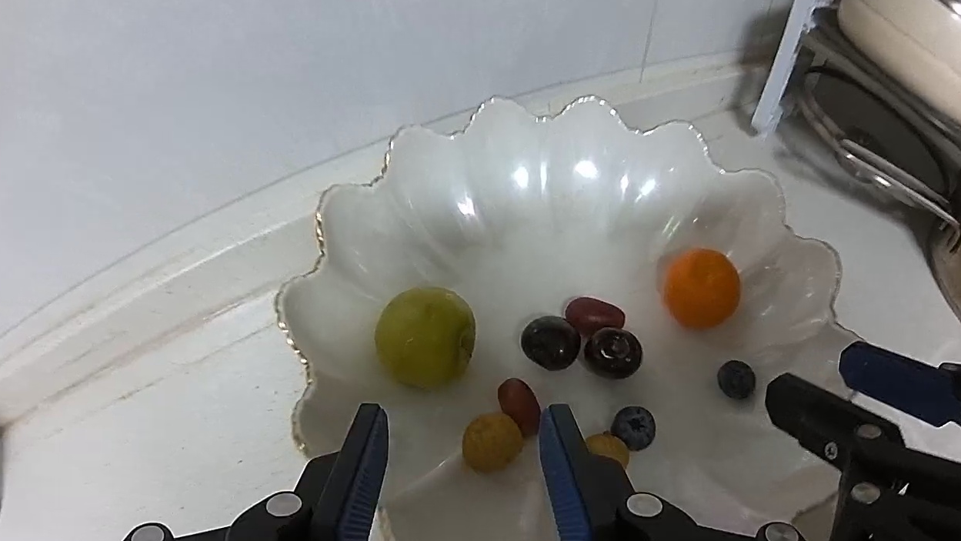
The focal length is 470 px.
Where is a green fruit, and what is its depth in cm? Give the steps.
Pixel: (423, 336)
Edge pixels: (425, 287), (425, 389)
Size in pixels = 389 - 287 = 102 px
Physical size ≈ 4.8 cm
Depth = focal length * physical size / size in pixels = 470 * 4.8 / 102 = 22.1 cm
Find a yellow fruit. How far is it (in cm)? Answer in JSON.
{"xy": [493, 442], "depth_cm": 20.6}
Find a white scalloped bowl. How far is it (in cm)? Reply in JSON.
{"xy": [545, 189], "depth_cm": 29.1}
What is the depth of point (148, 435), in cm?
23.1
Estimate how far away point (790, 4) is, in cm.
34.0
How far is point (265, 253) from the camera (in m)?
0.27
